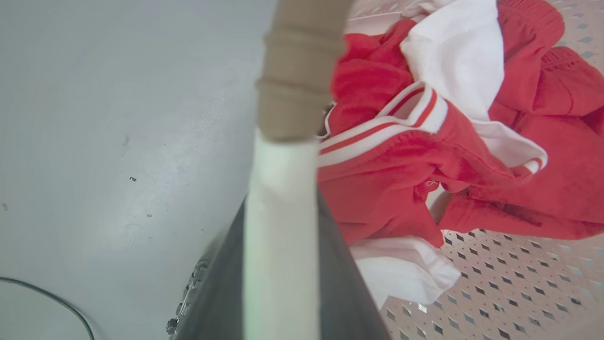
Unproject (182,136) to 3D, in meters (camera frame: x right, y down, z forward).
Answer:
(-0.199, -0.056, 0.428)

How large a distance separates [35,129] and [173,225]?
0.275 meters

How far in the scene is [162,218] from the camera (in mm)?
447

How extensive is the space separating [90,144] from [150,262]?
22.6cm

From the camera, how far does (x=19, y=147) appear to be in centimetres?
39.8

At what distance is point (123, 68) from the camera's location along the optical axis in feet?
1.301

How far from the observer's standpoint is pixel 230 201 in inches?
18.24

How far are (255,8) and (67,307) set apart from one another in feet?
1.910

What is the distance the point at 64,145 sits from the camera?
410 millimetres

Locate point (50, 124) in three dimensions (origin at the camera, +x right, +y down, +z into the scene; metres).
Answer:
(-0.413, -0.074, 0.400)

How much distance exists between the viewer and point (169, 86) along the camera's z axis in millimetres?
413

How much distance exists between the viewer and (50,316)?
404 millimetres

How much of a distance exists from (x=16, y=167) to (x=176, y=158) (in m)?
0.270

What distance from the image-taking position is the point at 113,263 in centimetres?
44.4

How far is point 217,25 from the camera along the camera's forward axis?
401mm

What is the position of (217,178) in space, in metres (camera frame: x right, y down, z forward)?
(-0.145, 0.015, 0.449)

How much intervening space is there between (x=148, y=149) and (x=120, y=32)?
0.186 metres

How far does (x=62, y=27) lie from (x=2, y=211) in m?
0.320
